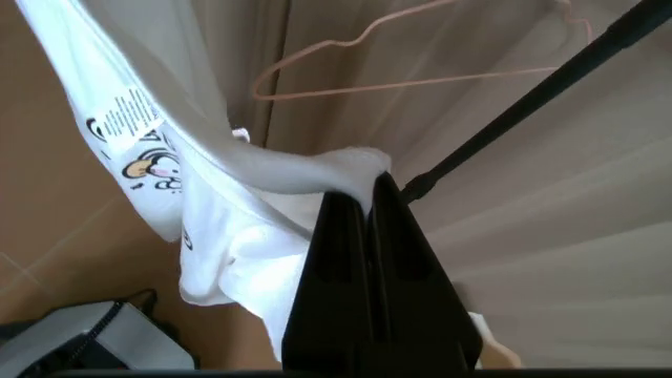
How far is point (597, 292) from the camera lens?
31.09 inches

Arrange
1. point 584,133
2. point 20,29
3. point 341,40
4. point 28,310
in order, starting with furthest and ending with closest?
point 20,29 → point 28,310 → point 341,40 → point 584,133

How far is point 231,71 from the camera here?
105.1cm

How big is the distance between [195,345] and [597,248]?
1.129 meters

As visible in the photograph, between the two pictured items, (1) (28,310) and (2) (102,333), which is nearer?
(2) (102,333)

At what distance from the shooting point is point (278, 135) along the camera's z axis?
112.9cm

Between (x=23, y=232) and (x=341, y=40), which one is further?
(x=23, y=232)

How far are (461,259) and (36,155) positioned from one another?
146.5cm

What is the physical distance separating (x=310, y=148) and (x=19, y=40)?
1.211 m

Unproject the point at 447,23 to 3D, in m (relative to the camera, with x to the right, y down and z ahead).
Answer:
(0.186, -0.275, 0.562)

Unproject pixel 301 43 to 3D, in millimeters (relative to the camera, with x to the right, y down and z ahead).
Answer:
(-73, -322, 751)

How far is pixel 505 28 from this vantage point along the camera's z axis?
497mm

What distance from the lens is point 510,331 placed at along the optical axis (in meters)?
1.237

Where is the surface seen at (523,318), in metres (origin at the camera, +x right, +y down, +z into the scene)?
(0.619, 0.423, 1.117)

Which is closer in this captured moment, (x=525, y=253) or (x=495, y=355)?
(x=525, y=253)

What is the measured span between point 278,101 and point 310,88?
11.3cm

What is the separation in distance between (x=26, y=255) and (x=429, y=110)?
1258 mm

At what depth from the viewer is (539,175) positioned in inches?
25.55

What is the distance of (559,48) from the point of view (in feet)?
1.541

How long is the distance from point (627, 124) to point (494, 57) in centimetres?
21.2

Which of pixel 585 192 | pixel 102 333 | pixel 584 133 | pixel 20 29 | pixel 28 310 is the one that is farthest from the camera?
pixel 20 29

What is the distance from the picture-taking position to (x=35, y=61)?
1.276 meters

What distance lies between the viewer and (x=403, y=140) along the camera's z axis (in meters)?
0.819
